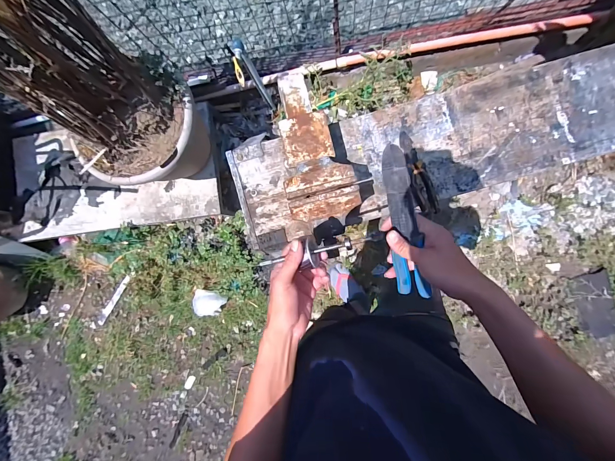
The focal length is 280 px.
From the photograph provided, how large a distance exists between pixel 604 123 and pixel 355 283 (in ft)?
3.235

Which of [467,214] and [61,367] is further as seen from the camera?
[61,367]

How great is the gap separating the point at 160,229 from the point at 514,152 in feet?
4.735

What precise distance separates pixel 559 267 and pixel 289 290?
1.448 m

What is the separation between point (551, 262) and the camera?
127.6 centimetres

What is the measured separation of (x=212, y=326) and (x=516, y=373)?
1.343 meters

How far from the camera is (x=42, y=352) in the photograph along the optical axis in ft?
5.126

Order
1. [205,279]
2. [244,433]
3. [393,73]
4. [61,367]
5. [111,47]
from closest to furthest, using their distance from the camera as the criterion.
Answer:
[244,433] < [111,47] < [393,73] < [205,279] < [61,367]

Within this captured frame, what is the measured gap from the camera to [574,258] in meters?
1.252

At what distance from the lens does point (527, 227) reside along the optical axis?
128.0 cm

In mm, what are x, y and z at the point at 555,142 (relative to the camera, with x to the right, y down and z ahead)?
(666, -236, 755)

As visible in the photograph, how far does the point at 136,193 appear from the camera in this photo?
1274 millimetres

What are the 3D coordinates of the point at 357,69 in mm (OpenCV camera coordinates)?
(216, -694, 1213)

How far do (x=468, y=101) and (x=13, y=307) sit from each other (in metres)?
2.228

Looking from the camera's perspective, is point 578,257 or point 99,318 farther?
point 99,318

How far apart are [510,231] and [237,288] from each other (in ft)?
4.279

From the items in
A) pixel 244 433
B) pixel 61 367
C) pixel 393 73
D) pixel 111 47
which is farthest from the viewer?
pixel 61 367

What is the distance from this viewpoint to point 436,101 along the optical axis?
77.1 cm

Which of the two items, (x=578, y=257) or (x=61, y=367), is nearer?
(x=578, y=257)

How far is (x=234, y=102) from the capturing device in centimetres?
134.4

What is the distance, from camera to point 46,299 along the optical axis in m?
1.551

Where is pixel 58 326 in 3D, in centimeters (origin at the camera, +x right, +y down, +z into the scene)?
(-136.6, 52.6, 154.1)

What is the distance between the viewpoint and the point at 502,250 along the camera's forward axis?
1.298 meters
